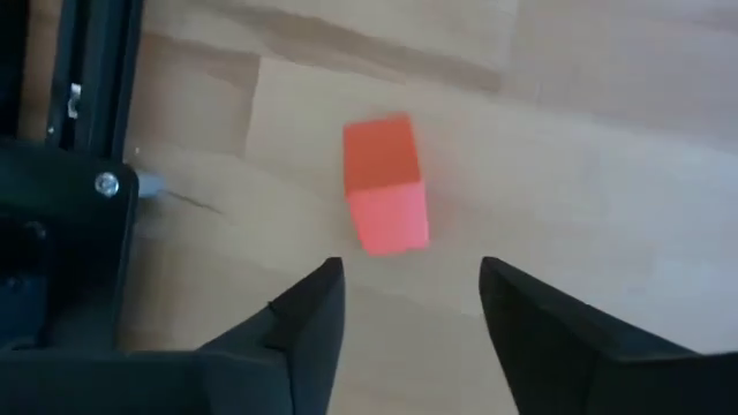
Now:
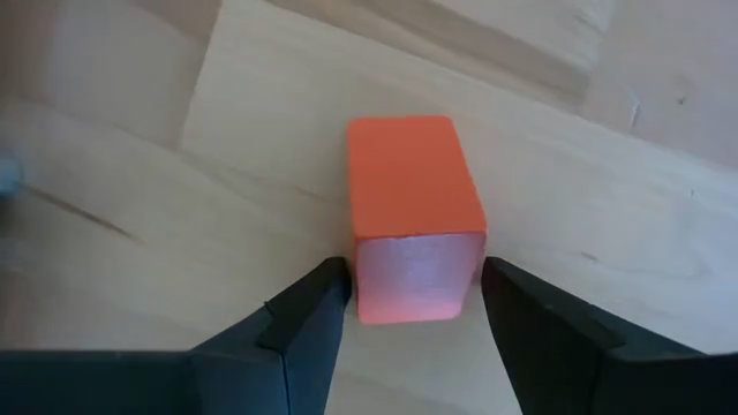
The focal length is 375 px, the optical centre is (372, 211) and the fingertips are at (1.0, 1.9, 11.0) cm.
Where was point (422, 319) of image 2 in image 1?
[405, 247]
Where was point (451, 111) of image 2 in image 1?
[410, 111]
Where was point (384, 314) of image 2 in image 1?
[378, 245]
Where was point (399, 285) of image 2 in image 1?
[381, 221]
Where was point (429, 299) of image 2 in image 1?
[404, 232]
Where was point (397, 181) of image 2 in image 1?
[371, 161]
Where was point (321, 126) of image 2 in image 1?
[327, 133]
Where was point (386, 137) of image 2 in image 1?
[366, 135]
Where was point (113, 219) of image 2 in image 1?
[216, 205]
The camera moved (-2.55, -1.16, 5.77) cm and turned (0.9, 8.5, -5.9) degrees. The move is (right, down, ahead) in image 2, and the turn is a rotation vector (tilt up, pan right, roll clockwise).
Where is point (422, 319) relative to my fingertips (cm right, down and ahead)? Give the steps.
Same point in image 1: (405, 247)
Lens distortion: small
Without the rotation = (405, 247) rotated by (-0.9, -8.5, 5.9) degrees = (345, 253)
Disparity in x = 345 − 422 = -77 px
Pixels from centre = 345 − 372 = -27 px
Depth = (focal length × move right − pixels from centre × move ahead) / disparity = (375 × (-2.55) − (-27) × 5.77) / (-77) = (-956.25 − (-155.79)) / (-77) = -800.46 / (-77) = 10.4 cm
Right of the camera = (x − centre x) × depth / focal length = (422 − 372) × 10.4 / 375 = 1.4 cm
Down from the camera = (y − centre y) × depth / focal length = (319 − 211) × 10.4 / 375 = 3.0 cm
Offset = (right, down, depth) − fingertips = (1.4, 3.0, 10.4) − (1.0, 1.9, 11.0) = (0.4, 1.1, -0.6) cm
Between the fingers? yes
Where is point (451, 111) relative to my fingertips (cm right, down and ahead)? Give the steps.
Same point in image 1: (410, 111)
Lens distortion: small
Without the rotation = (410, 111) rotated by (-0.9, -8.5, 5.9) degrees = (364, 119)
Disparity in x = 364 − 451 = -87 px
Pixels from centre = 364 − 372 = -8 px
Depth = (focal length × move right − pixels from centre × move ahead) / disparity = (375 × (-2.55) − (-8) × 5.77) / (-87) = (-956.25 − (-46.16)) / (-87) = -910.09 / (-87) = 10.5 cm
Right of the camera = (x − centre x) × depth / focal length = (451 − 372) × 10.5 / 375 = 2.2 cm
Down from the camera = (y − centre y) × depth / focal length = (111 − 211) × 10.5 / 375 = -2.8 cm
Offset = (right, down, depth) − fingertips = (2.2, -2.8, 10.5) − (1.0, 1.9, 11.0) = (1.2, -4.7, -0.5) cm
Between the fingers? no
